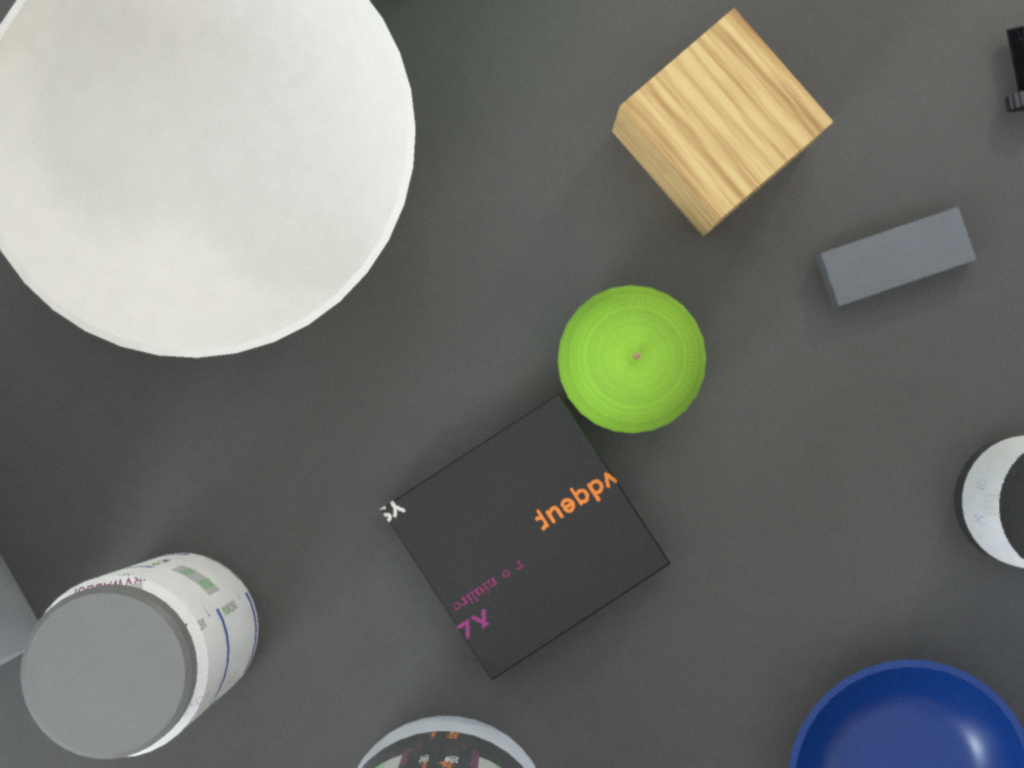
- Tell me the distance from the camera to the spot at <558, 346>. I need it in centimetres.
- 77.6 cm
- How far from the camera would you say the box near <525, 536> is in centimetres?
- 74.7 cm
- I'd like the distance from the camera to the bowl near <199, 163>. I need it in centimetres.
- 77.5 cm
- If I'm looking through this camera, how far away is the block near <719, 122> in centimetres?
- 71.8 cm
